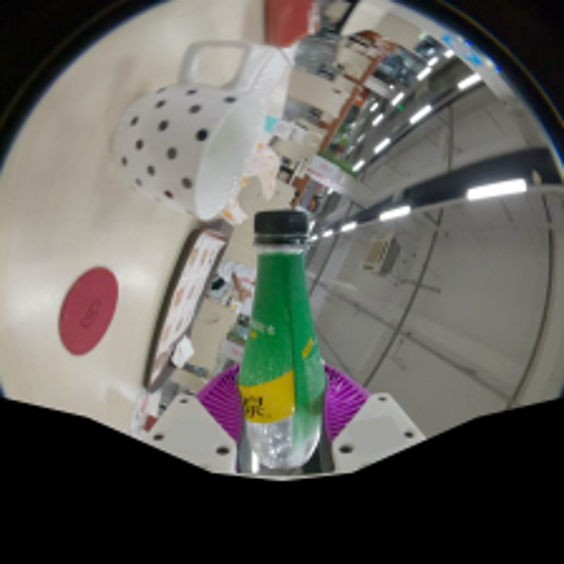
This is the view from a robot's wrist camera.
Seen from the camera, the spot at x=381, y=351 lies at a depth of three hundred seventy-six centimetres.
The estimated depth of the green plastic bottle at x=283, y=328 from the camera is nine centimetres.
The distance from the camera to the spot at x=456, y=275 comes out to two hundred sixty-six centimetres.
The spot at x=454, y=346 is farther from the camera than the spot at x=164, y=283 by one hundred ninety-three centimetres.
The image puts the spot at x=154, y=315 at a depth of thirty-two centimetres.
